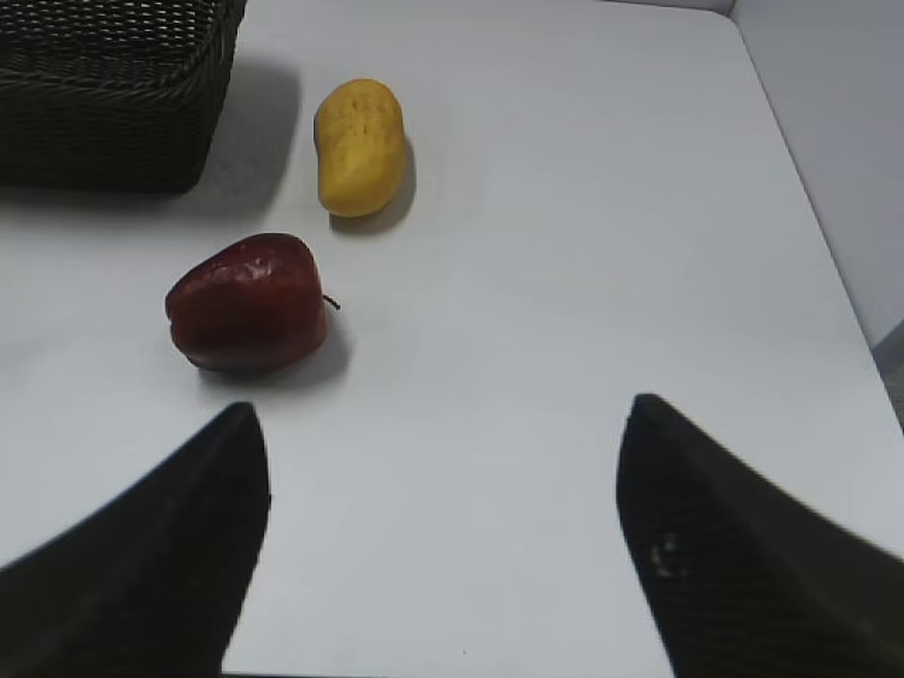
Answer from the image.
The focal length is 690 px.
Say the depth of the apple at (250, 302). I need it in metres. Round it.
approximately 0.35 metres

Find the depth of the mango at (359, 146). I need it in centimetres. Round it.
approximately 44 centimetres

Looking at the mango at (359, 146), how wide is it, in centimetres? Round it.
approximately 6 centimetres

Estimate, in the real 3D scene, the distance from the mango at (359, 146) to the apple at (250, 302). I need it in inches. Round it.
approximately 6 inches

